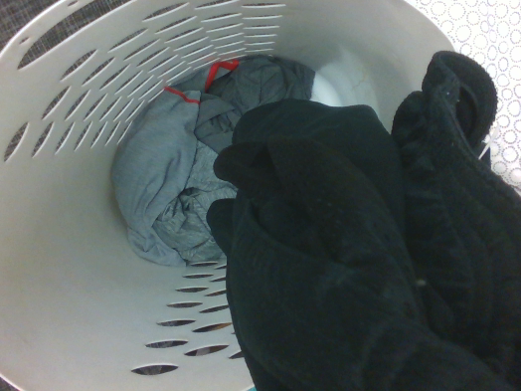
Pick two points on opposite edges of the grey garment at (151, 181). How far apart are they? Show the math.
True size ≈ 25.8 cm
Endpoints: (143, 257), (161, 95)
Size in pixels = √((161 - 143)² + (257 - 95)²) = 163 px
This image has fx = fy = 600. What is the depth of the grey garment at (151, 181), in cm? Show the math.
Depth = focal length × true size / size in pixels = 600 × 25.8 / 163 = 95.0 cm
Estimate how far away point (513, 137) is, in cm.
64.9
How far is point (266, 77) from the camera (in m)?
0.99
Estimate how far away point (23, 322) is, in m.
0.61
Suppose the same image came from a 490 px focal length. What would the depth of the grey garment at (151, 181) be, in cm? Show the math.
Depth = focal length × true size / size in pixels = 490 × 25.8 / 163 = 77.6 cm
